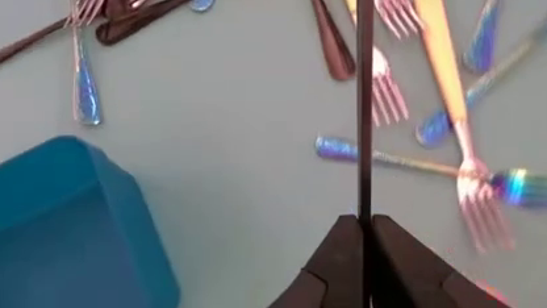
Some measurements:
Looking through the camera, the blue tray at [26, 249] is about 32 centimeters away.
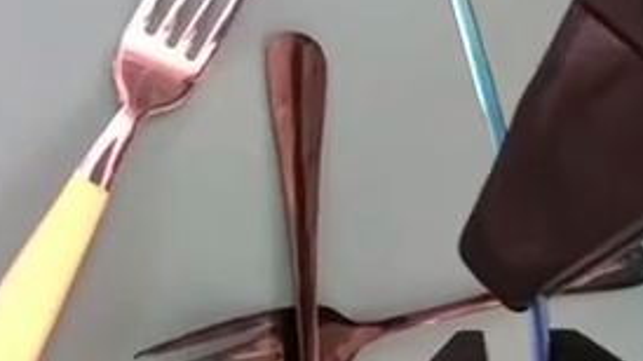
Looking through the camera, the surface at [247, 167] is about 23 centimeters away.
